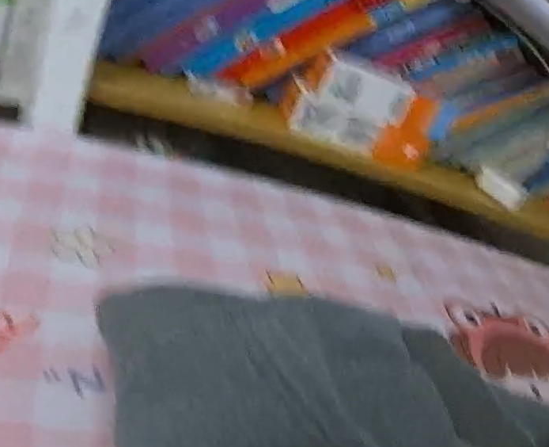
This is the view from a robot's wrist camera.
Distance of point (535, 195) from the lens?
70.4 cm
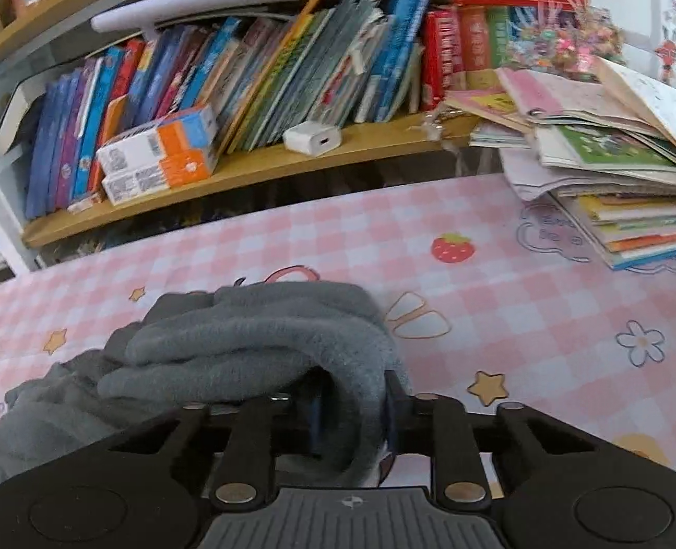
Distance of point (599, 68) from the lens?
28.1 cm
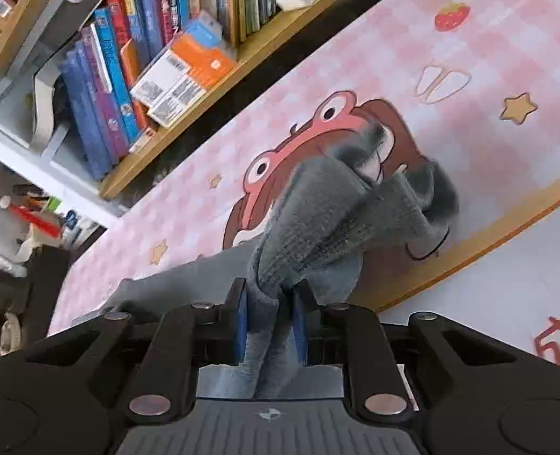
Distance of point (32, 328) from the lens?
61.3 cm
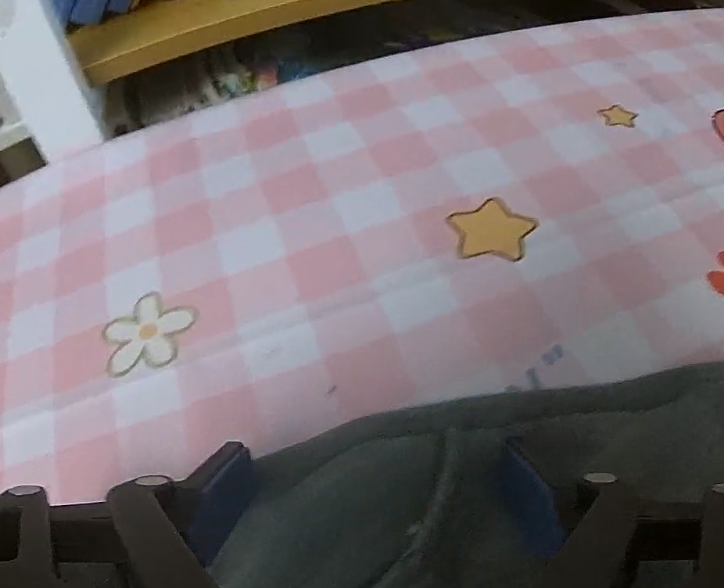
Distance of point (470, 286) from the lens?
20.9 cm
